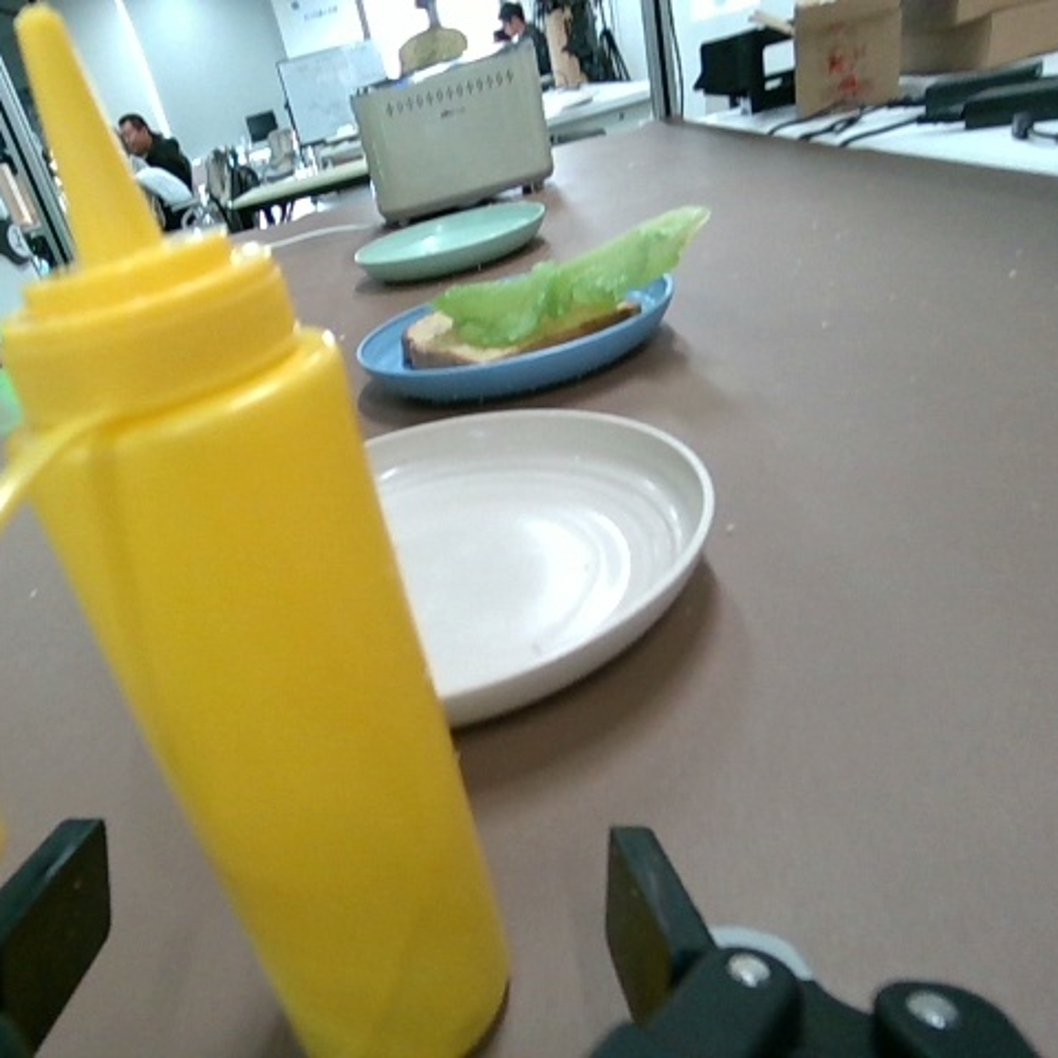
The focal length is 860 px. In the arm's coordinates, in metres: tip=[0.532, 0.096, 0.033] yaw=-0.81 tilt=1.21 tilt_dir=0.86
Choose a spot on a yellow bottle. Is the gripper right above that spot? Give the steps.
Yellow bottle: at (212, 519)
Going straight down, the gripper lands at: (418, 967)
Error right in the picture ≈ 0.008 m (as if seen from straight overhead; perspective puts the point's pixel left of the landing spot)
Error up in the picture ≈ -0.028 m (as if seen from straight overhead; perspective puts the point's pixel above the landing spot)
Picture right, in the arm's axes = (cos(yaw), sin(yaw)) = (cos(-0.81), sin(-0.81)) = (0.689, -0.724)
Picture up, in the arm's axes = (-sin(yaw), cos(yaw)) = (0.724, 0.689)
Move = error right × picture right + error up × picture up = 0.008 × (0.689, -0.724) + (-0.028) × (0.724, 0.689) = (-0.015, -0.025) m
Target = tip + move = (0.532, 0.096) + (-0.015, -0.025) = (0.517, 0.071) m
Length of the move = √((-0.015)² + (-0.025)²) = 0.029 m
Lined up (within 0.02 m)? 0.029 ≥ 0.02, so no
